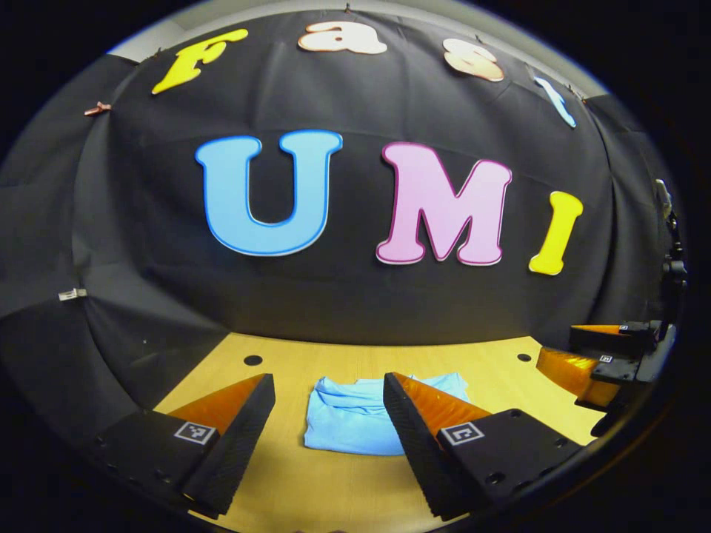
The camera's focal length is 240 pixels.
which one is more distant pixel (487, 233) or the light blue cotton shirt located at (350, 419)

pixel (487, 233)

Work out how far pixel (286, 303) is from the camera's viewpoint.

60.9 cm

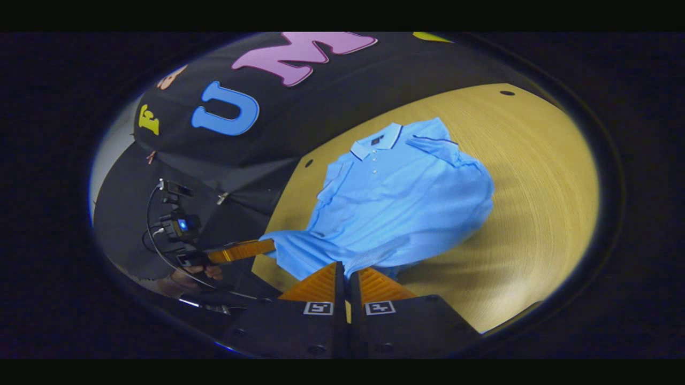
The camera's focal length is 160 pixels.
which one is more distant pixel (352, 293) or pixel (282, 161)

pixel (282, 161)

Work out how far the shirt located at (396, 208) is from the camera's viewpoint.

25.2 cm

